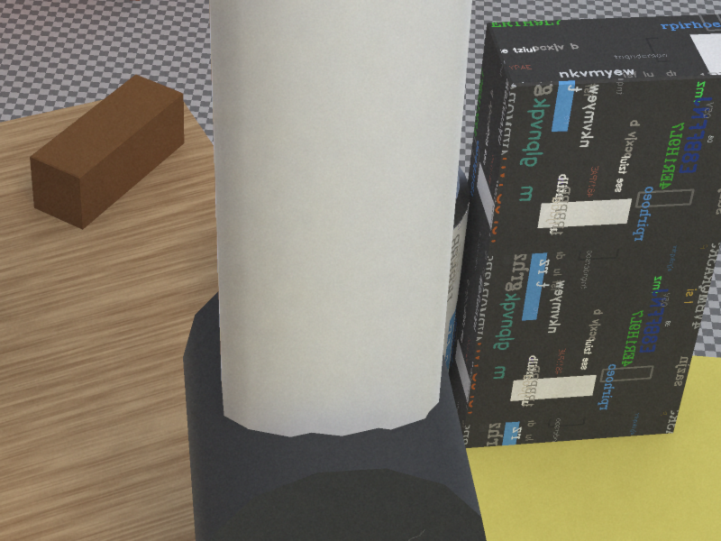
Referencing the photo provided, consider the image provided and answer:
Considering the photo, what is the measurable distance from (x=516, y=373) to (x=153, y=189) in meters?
0.216

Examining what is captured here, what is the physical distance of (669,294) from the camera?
2.069 ft

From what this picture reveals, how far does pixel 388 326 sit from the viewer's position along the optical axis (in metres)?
0.374

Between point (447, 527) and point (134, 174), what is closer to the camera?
point (447, 527)

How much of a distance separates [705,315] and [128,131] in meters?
1.353

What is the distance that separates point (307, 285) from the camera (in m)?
0.363

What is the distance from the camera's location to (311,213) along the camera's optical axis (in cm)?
35.0

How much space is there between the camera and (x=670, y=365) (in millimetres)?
656

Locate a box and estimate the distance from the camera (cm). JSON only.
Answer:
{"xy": [588, 227], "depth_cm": 60.3}

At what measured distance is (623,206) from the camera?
599 millimetres

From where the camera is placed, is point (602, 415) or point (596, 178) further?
point (602, 415)

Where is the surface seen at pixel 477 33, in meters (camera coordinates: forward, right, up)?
(2.444, 0.165, 0.335)

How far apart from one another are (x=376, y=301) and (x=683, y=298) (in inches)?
11.40

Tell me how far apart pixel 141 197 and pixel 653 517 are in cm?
27.5

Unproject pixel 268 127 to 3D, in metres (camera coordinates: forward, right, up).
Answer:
(0.340, -0.018, 0.028)

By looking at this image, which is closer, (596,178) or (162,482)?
(596,178)

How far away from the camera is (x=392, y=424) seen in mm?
395

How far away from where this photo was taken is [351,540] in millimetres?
399
